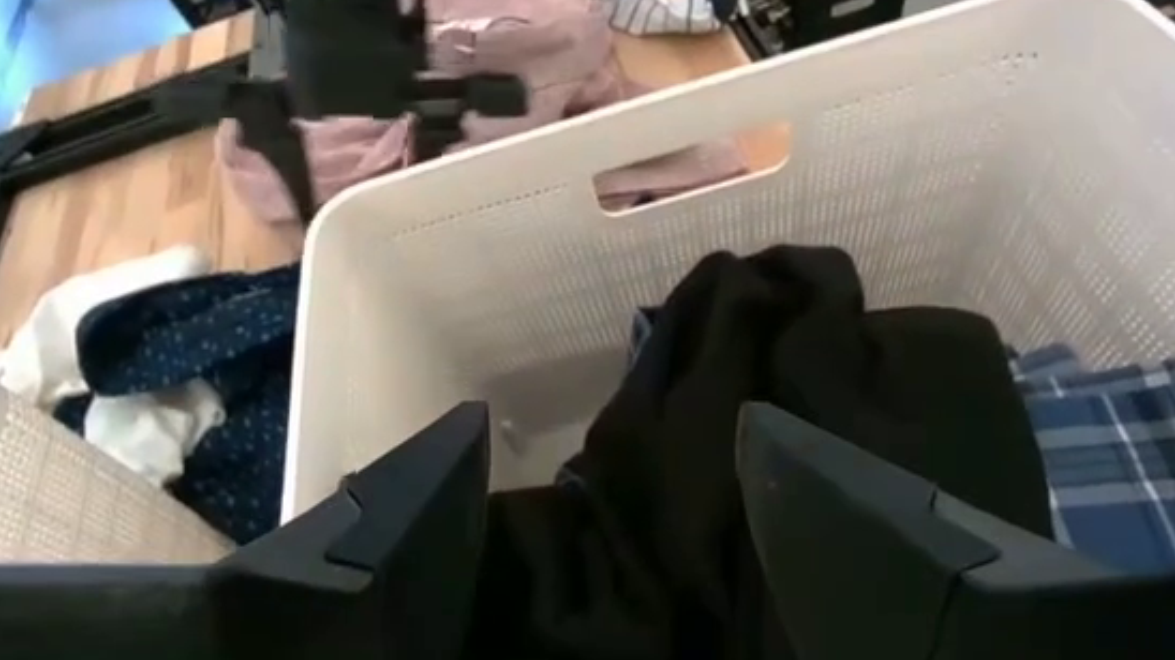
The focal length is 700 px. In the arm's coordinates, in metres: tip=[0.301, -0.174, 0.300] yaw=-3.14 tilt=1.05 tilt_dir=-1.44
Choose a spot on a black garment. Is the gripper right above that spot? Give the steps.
Black garment: pixel (893, 391)
Where the gripper would land: (674, 641)
Error right in the image ≈ 0.071 m
Error up in the image ≈ 0.055 m
Image right, in the arm's axes = (cos(yaw), sin(yaw)) = (cos(-3.14), sin(-3.14)) = (-1.000, -0.002)
Image up, in the arm's axes = (-sin(yaw), cos(yaw)) = (0.002, -1.000)
Move = error right × image right + error up × image up = 0.071 × (-1.000, -0.002) + 0.055 × (0.002, -1.000) = (-0.071, -0.055) m
Goal = tip + move = (0.301, -0.174) + (-0.071, -0.055) = (0.230, -0.229) m
Distance to move = √((-0.071)² + (-0.055)²) = 0.090 m
Lined up (within 0.02 m)? 0.090 ≥ 0.02, so no
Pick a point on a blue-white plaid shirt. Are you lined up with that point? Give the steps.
Blue-white plaid shirt: pixel (1124, 433)
Where the gripper would land: (674, 641)
Error right in the image ≈ 0.151 m
Error up in the image ≈ 0.059 m
Image right, in the arm's axes = (cos(yaw), sin(yaw)) = (cos(-3.14), sin(-3.14)) = (-1.000, -0.002)
Image up, in the arm's axes = (-sin(yaw), cos(yaw)) = (0.002, -1.000)
Move = error right × image right + error up × image up = 0.151 × (-1.000, -0.002) + 0.059 × (0.002, -1.000) = (-0.151, -0.059) m
Goal = tip + move = (0.301, -0.174) + (-0.151, -0.059) = (0.150, -0.233) m
Distance to move = √((-0.151)² + (-0.059)²) = 0.162 m
Lined up (within 0.02 m)? 0.162 ≥ 0.02, so no
